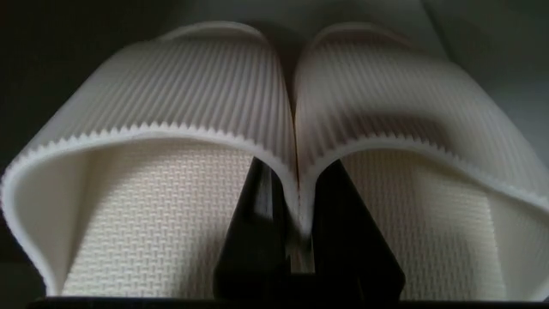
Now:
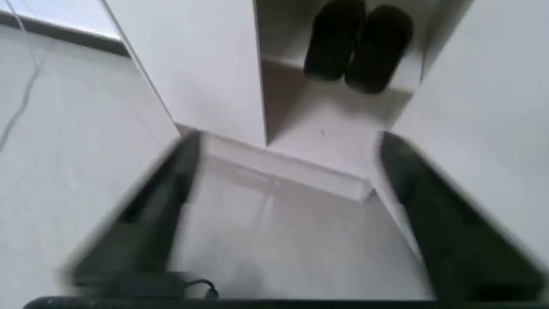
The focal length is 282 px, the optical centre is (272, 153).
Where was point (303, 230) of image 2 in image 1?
out of view
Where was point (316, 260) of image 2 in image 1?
out of view
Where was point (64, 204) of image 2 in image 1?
out of view
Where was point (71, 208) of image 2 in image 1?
out of view
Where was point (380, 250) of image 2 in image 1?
out of view
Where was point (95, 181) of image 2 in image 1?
out of view
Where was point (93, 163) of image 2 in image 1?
out of view
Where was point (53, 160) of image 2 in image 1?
out of view
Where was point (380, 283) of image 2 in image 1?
out of view
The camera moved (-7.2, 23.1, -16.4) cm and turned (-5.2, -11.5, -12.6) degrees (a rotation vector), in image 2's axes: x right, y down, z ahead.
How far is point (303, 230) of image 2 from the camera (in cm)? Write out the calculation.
Same point in image 1: out of view, so can't triangulate
Estimated depth: about 70.2 cm
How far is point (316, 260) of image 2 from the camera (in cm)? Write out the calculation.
Same point in image 1: out of view, so can't triangulate
Estimated depth: about 66.4 cm
